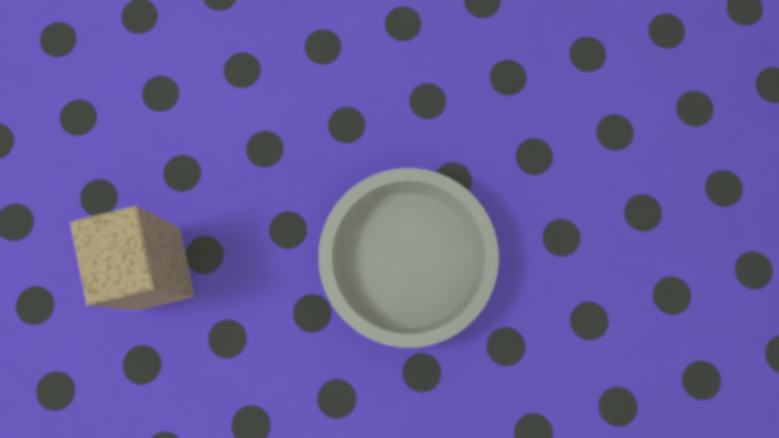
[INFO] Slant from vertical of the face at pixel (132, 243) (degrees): 90
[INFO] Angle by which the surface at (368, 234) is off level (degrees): 0
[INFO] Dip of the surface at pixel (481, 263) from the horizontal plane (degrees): 80
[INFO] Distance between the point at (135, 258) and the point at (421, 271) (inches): 4
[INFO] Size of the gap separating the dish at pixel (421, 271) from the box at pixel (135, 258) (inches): 2
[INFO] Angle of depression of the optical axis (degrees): 82
